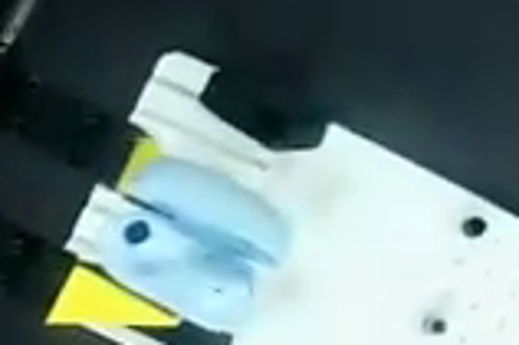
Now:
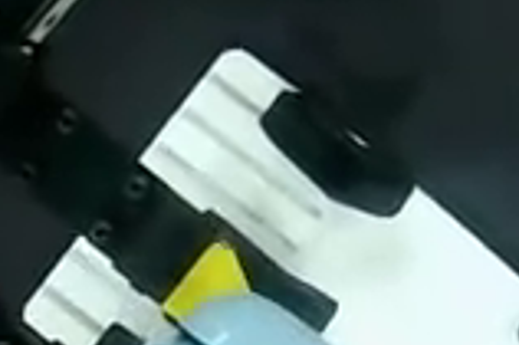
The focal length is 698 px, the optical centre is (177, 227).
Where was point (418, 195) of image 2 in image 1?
[339, 129]
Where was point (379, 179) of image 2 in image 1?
[303, 121]
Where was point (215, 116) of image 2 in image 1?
[166, 110]
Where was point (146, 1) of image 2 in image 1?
[93, 32]
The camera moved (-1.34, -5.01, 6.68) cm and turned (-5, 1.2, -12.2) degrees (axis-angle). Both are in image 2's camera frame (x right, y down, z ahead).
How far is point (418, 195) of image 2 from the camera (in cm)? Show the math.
Same point in image 1: (339, 129)
Lens distortion: too large to triangulate
Depth by eye ≈ 30.7 cm
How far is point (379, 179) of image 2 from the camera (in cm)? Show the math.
Same point in image 1: (303, 121)
Lens distortion: too large to triangulate
Depth by eye ≈ 27.7 cm
